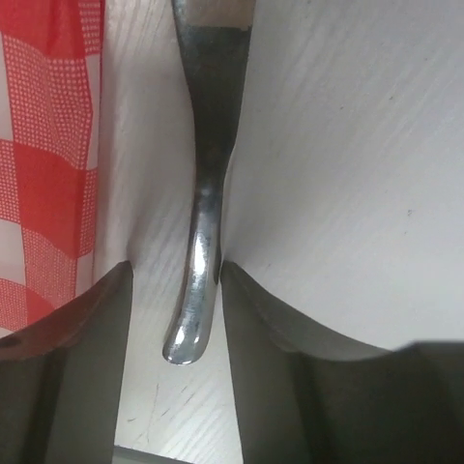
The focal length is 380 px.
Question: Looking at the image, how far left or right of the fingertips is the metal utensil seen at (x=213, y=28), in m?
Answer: 0.011 m to the right

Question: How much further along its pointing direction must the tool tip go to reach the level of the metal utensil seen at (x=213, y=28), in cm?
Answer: 2.4 cm

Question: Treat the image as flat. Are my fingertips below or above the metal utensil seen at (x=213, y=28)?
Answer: below

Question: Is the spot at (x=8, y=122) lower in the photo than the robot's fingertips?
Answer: no

